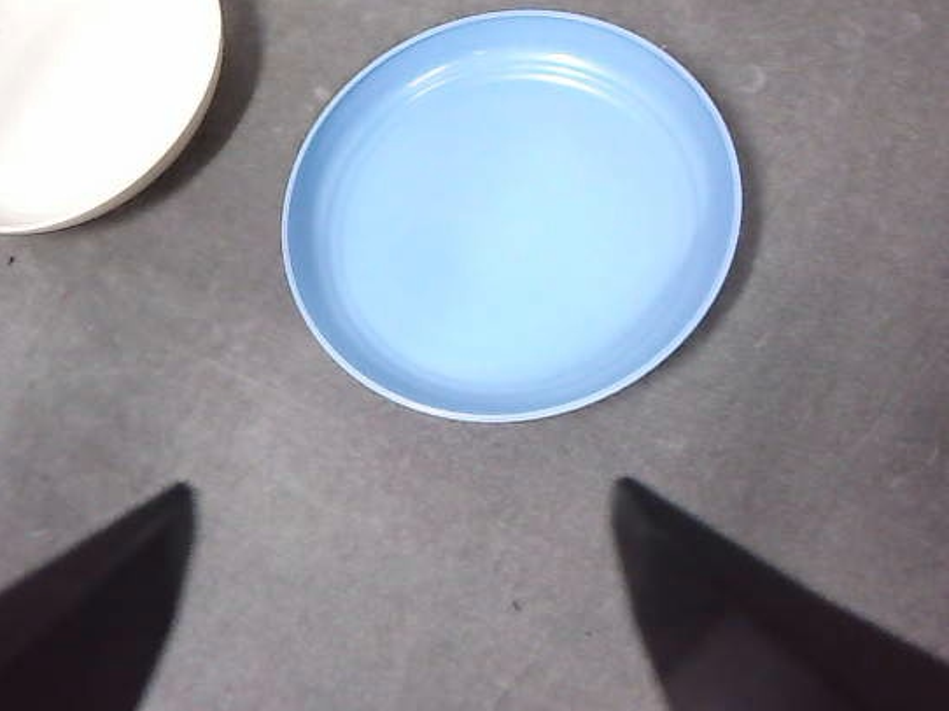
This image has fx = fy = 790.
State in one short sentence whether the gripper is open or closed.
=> The gripper is open.
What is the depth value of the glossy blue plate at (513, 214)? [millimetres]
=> 370 millimetres.
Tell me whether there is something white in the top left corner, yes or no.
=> Yes, there is.
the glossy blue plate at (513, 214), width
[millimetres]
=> 199 millimetres.
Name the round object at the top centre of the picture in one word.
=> Plate
